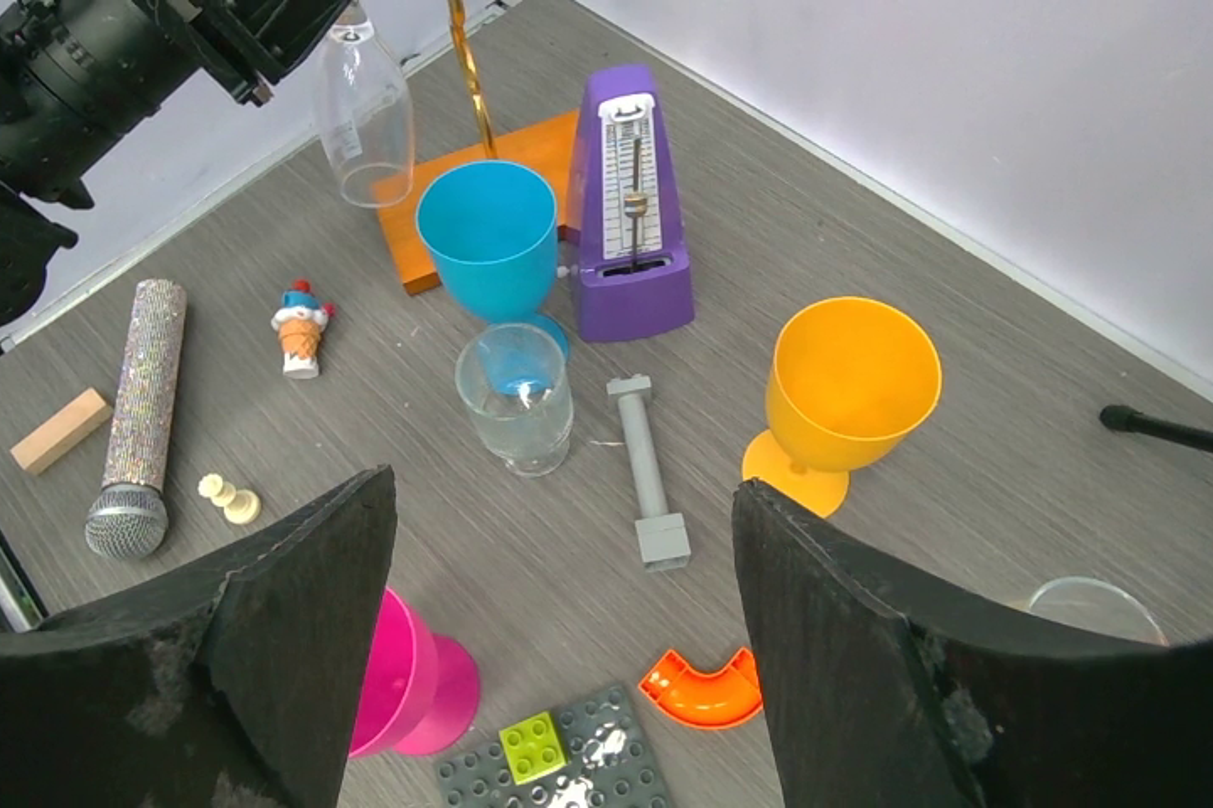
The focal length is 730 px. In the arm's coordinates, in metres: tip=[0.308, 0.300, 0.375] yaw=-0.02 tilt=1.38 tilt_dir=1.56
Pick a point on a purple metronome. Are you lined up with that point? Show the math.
Purple metronome: pixel (624, 206)
Going straight down, the gripper lands at: (604, 700)
Gap right in the image ≈ 0.022 m
Gap up in the image ≈ 0.284 m
Image right, in the arm's axes = (cos(yaw), sin(yaw)) = (cos(-0.02), sin(-0.02)) = (1.000, -0.020)
Image up, in the arm's axes = (-sin(yaw), cos(yaw)) = (0.020, 1.000)
Move = gap right × image right + gap up × image up = 0.022 × (1.000, -0.020) + 0.284 × (0.020, 1.000) = (0.028, 0.284) m
Target = tip + move = (0.308, 0.300) + (0.028, 0.284) = (0.336, 0.584) m
Length of the move = √(0.028² + 0.284²) = 0.285 m
Lined up (within 0.02 m)? 0.285 ≥ 0.02, so no
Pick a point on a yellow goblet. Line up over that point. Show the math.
Yellow goblet: pixel (853, 386)
Going straight down, the gripper lands at: (604, 700)
Gap right in the image ≈ 0.157 m
Gap up in the image ≈ 0.164 m
Image right, in the arm's axes = (cos(yaw), sin(yaw)) = (cos(-0.02), sin(-0.02)) = (1.000, -0.020)
Image up, in the arm's axes = (-sin(yaw), cos(yaw)) = (0.020, 1.000)
Move = gap right × image right + gap up × image up = 0.157 × (1.000, -0.020) + 0.164 × (0.020, 1.000) = (0.160, 0.161) m
Target = tip + move = (0.308, 0.300) + (0.160, 0.161) = (0.468, 0.461) m
Length of the move = √(0.160² + 0.161²) = 0.227 m
Lined up before the move (within 0.02 m)? 0.227 ≥ 0.02, so no
